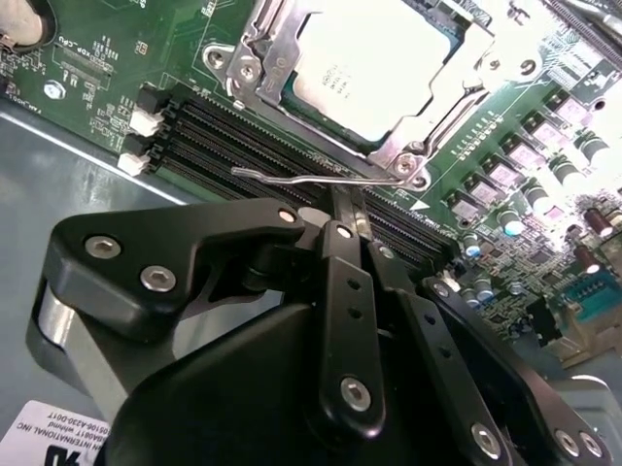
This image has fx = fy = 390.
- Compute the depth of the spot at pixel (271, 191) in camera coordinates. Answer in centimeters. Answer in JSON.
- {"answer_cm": 17.1}
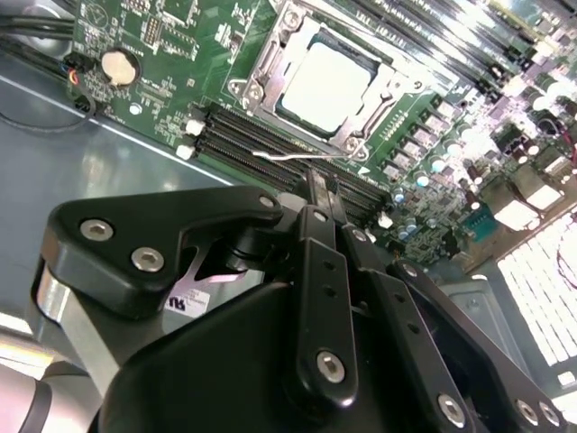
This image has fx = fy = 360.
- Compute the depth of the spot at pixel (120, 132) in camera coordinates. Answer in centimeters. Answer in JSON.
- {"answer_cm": 23.9}
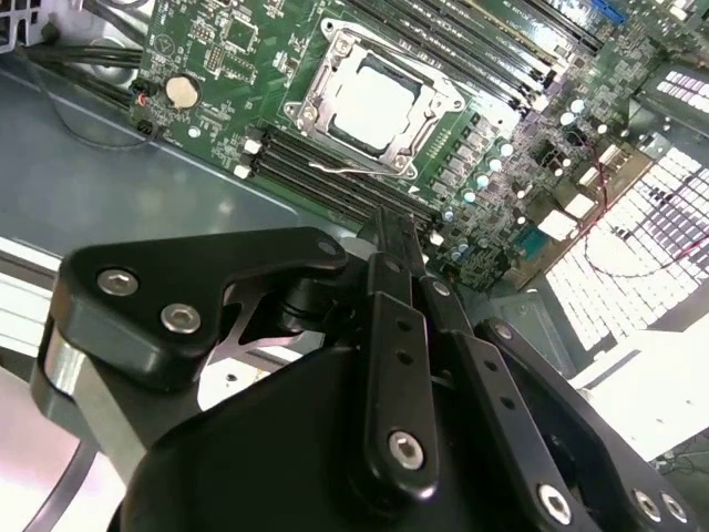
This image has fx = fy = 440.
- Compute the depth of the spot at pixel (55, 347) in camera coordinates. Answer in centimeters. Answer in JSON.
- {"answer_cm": 7.3}
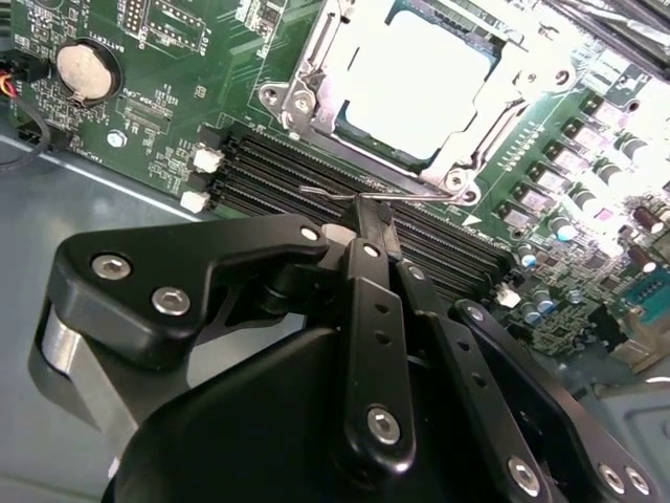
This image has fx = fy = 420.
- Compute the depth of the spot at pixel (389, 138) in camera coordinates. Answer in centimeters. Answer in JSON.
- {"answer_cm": 16.0}
